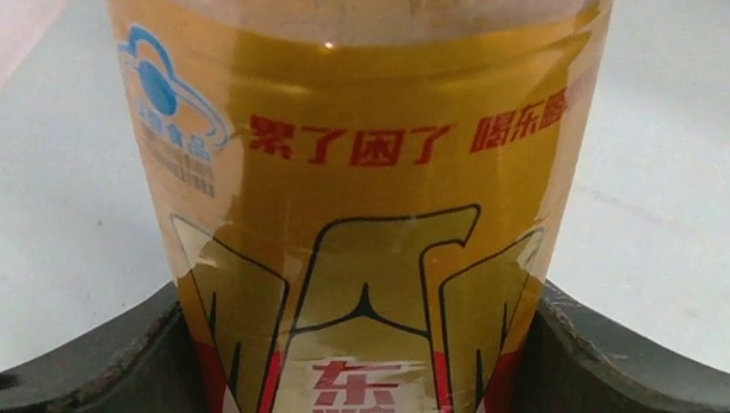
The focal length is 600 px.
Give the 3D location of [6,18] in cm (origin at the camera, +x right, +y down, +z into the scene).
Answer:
(-35.7, -18.7, 59.9)

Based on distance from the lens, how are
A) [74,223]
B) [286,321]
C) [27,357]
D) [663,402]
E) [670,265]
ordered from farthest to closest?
[74,223], [27,357], [670,265], [286,321], [663,402]

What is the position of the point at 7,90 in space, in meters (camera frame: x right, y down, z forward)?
(-0.349, -0.114, 0.589)

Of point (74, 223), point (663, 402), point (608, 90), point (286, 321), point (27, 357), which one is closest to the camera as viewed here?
point (663, 402)

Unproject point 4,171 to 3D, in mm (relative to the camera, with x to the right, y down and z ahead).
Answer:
(-315, -31, 530)

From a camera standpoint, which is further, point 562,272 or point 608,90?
point 608,90

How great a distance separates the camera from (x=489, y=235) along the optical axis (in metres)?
0.08

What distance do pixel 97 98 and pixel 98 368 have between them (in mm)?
491

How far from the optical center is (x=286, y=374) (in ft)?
0.30

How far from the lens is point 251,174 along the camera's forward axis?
69mm

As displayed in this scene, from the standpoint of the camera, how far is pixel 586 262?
0.29 meters

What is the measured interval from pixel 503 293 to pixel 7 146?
0.57m

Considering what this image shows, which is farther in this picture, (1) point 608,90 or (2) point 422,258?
(1) point 608,90

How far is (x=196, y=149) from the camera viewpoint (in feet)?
0.23

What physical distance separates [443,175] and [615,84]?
29.6cm

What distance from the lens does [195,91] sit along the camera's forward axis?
6.6cm

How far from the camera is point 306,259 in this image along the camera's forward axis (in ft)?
0.25

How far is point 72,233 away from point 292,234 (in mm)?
437

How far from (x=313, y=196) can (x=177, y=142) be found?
0.02 meters

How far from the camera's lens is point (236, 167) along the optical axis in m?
0.07

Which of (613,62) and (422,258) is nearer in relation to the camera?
(422,258)

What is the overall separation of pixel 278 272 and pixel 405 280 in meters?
0.02

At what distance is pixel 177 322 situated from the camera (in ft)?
0.36
